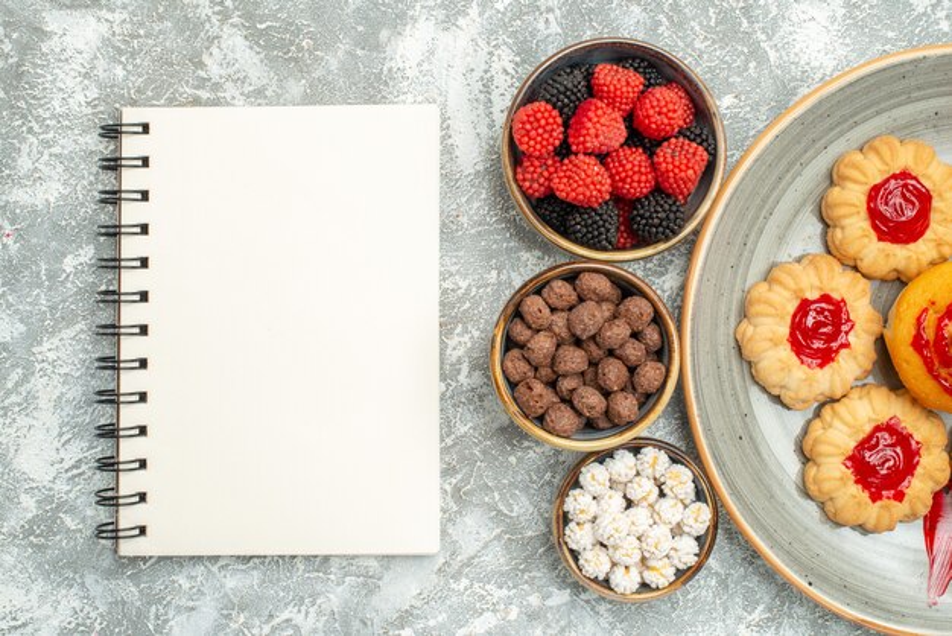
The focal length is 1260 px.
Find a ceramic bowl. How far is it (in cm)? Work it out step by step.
Pixel: (668, 72)
Opposite edges: (516, 93), (721, 178)
Apparent span = √((721 - 516)² + (178 - 93)²) = 222 px
True span ≈ 10.1 cm
Distance = focal length × true span / apparent span = 1260 × 10.1 / 222 = 57.3 cm
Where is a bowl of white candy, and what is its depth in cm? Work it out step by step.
Pixel: (634, 521)
Opposite edges: (561, 556), (709, 484)
Apparent span = √((709 - 561)² + (556 - 484)²) = 165 px
True span ≈ 7.5 cm
Distance = focal length × true span / apparent span = 1260 × 7.5 / 165 = 57.3 cm
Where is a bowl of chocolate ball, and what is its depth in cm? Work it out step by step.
Pixel: (584, 356)
Opposite edges: (514, 422), (654, 291)
Apparent span = √((654 - 514)² + (422 - 291)²) = 192 px
True span ≈ 8.6 cm
Distance = focal length × true span / apparent span = 1260 × 8.6 / 192 = 56.4 cm
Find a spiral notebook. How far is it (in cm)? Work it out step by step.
Pixel: (272, 330)
Opposite edges: (269, 553), (276, 108)
Apparent span = √((276 - 269)² + (553 - 108)²) = 445 px
True span ≈ 21.4 cm
Distance = focal length × true span / apparent span = 1260 × 21.4 / 445 = 60.6 cm
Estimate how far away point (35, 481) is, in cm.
61.5
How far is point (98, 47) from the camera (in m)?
0.61
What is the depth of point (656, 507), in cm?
57.8
